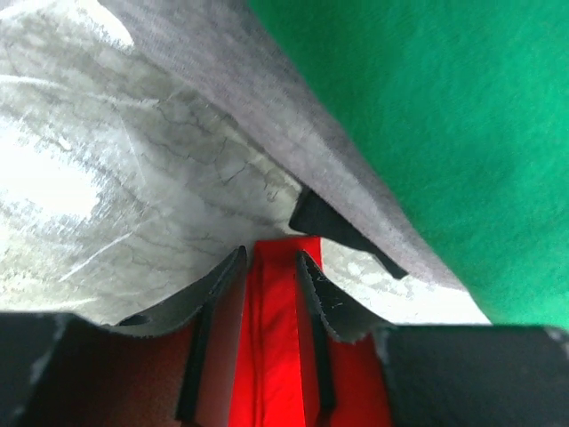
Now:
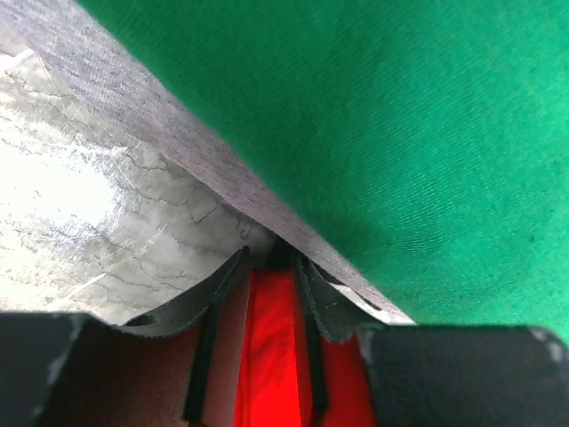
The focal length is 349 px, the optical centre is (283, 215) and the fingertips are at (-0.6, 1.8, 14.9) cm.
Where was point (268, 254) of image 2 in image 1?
[293, 218]
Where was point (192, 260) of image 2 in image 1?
[218, 221]
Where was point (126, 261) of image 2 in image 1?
[152, 221]
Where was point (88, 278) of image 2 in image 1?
[114, 238]
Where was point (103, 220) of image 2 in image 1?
[131, 176]
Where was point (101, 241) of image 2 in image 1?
[128, 198]
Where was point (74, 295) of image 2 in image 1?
[98, 255]
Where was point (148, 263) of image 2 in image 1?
[175, 224]
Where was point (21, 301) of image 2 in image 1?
[47, 258]
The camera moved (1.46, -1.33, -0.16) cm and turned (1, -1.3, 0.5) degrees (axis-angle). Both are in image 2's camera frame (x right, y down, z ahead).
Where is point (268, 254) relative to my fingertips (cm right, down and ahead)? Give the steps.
Match in image 1: (293, 218)
Lens distortion: small
Without the rotation = (293, 218) rotated by (-1, 1.3, -0.5) degrees = (301, 224)
Shift in x = 301 - 268 = 33 px
Pixels from centre = 301 - 283 = 18 px
Depth = (focal length * move right - pixels from centre * move ahead) / shift = (349 * 1.46 - 18 * (-0.16)) / 33 = (509.54 - (-2.88)) / 33 = 512.42 / 33 = 15.5 cm
Right of the camera = (x - centre x) * depth / focal length = (268 - 283) * 15.5 / 349 = -0.7 cm
Down from the camera = (y - centre y) * depth / focal length = (254 - 215) * 15.5 / 349 = 1.7 cm
Offset = (right, down, depth) - fingertips = (-0.7, 1.7, 15.5) - (-0.6, 1.8, 14.9) = (-0.1, -0.1, 0.6) cm
If I closed now, would that point be between the fingertips? yes
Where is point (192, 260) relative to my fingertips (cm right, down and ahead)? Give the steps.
Match in image 1: (218, 221)
Lens distortion: small
Without the rotation = (218, 221) rotated by (-1, 1.3, -0.5) degrees = (226, 228)
Shift in x = 226 - 192 = 34 px
Pixels from centre = 226 - 283 = -57 px
Depth = (focal length * move right - pixels from centre * move ahead) / shift = (349 * 1.46 - (-57) * (-0.16)) / 34 = (509.54 - 9.12) / 34 = 500.42 / 34 = 14.7 cm
Right of the camera = (x - centre x) * depth / focal length = (192 - 283) * 14.7 / 349 = -3.8 cm
Down from the camera = (y - centre y) * depth / focal length = (260 - 215) * 14.7 / 349 = 1.9 cm
Offset = (right, down, depth) - fingertips = (-3.8, 1.9, 14.7) - (-0.6, 1.8, 14.9) = (-3.2, 0.1, -0.2) cm
If I closed now, would that point be between the fingertips? maybe
